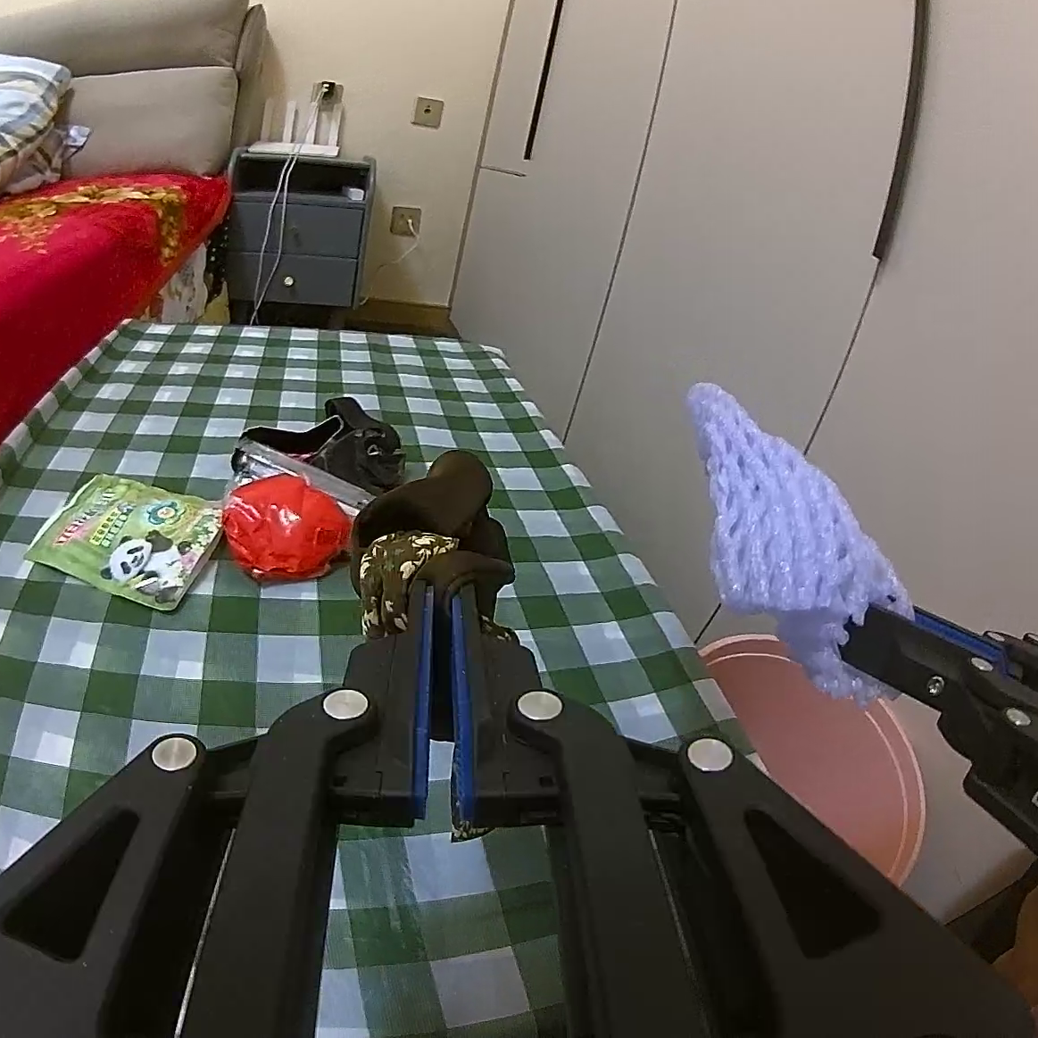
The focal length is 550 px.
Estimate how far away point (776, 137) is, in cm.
43.2
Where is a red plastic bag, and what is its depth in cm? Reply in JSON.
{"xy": [287, 527], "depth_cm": 30.2}
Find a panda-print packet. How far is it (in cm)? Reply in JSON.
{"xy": [133, 540], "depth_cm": 28.9}
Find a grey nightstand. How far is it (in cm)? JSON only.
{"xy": [327, 226], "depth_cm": 117.2}
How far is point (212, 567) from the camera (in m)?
0.30
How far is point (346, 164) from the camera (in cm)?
117.8
